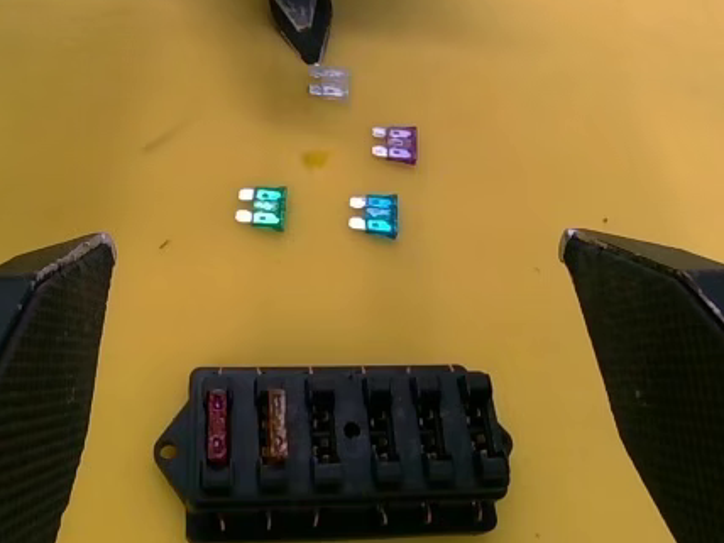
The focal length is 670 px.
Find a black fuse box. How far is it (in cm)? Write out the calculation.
Position in the image: (274, 454)
Endpoints: (330, 367), (336, 538)
Span in pixels = √((336 − 330)² + (538 − 367)²) = 171 px
Physical span ≈ 4.7 cm
Distance from the camera = focal length × physical span / span in pixels = 670 × 4.7 / 171 = 18.4 cm
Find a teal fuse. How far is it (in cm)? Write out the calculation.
Position in the image: (379, 217)
Endpoints: (352, 217), (398, 217)
Span in pixels = 398 − 352 = 46 px
Physical span ≈ 1.8 cm
Distance from the camera = focal length × physical span / span in pixels = 670 × 1.8 / 46 = 26.2 cm
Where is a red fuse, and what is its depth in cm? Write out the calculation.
Position in the image: (215, 400)
Endpoints: (217, 389), (217, 464)
Span in pixels = 464 − 389 = 75 px
Physical span ≈ 2.0 cm
Distance from the camera = focal length × physical span / span in pixels = 670 × 2.0 / 75 = 17.9 cm
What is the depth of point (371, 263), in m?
0.254
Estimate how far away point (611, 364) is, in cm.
9.1
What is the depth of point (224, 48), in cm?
29.8
